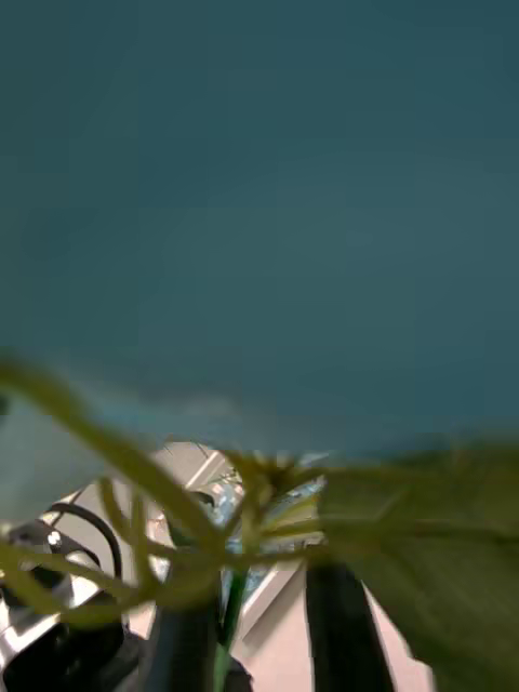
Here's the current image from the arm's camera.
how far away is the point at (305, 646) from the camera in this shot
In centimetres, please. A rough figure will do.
48 cm.
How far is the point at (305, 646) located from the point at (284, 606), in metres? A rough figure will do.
roughly 0.07 m
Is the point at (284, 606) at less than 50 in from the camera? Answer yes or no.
Yes
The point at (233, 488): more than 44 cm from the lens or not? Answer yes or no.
Yes
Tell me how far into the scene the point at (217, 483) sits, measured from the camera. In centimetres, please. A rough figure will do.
The camera is 78 cm from the point at (217, 483).
